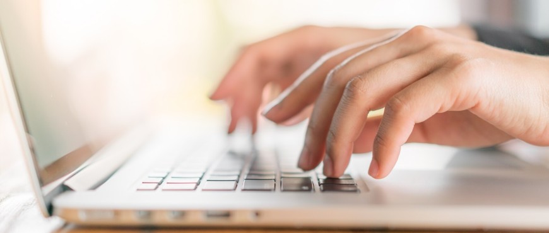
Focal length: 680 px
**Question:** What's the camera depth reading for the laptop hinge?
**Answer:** Somewhere near 371 mm.

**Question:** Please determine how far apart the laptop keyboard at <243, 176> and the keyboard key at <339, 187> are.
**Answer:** My estimate is 53 mm.

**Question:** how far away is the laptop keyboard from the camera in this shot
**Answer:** 345 mm, roughly.

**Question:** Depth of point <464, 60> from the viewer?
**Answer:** It's about 326 mm away.

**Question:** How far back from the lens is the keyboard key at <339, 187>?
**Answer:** It's roughly 320 mm from the lens.

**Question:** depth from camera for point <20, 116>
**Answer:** I'd say 292 mm.

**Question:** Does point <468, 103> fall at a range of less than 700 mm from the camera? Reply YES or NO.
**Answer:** YES.

